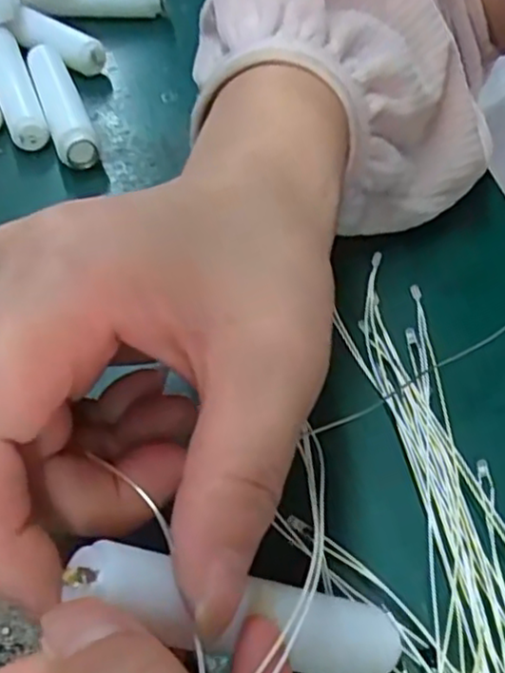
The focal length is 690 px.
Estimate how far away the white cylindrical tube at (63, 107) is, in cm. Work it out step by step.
Opposite edges: (42, 44), (85, 170)
Physical size ~ 6.3 cm
Size in the image = sqrt((85 - 42)**2 + (170 - 44)**2) = 133 px
Distance = focal length * physical size / size in the image = 690 * 6.3 / 133 = 32.7 cm
